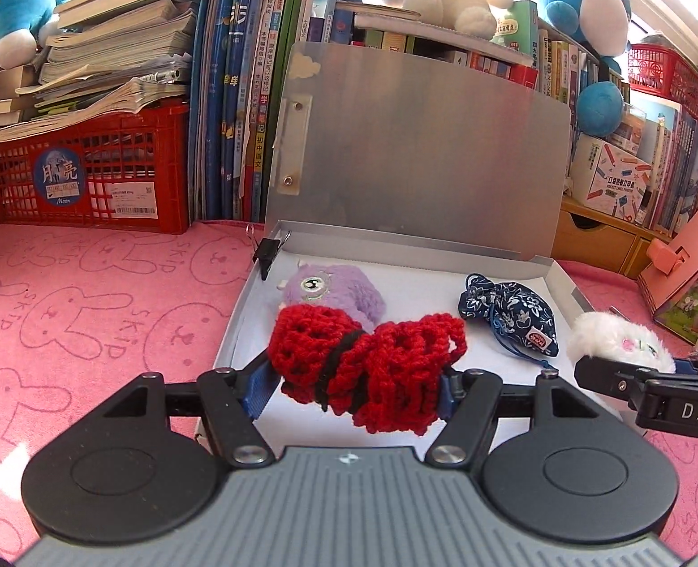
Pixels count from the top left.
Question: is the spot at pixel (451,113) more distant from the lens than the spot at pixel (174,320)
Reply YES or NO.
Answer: YES

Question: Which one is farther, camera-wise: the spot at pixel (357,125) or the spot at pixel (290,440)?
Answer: the spot at pixel (357,125)

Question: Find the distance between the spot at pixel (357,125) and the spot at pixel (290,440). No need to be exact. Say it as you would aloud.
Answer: twenty-seven centimetres

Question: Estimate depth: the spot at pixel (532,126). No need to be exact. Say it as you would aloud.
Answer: twenty-nine centimetres

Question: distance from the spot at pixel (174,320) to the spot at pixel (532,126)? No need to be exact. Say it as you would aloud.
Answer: thirty-eight centimetres

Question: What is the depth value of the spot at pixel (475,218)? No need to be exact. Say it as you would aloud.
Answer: thirty-two centimetres

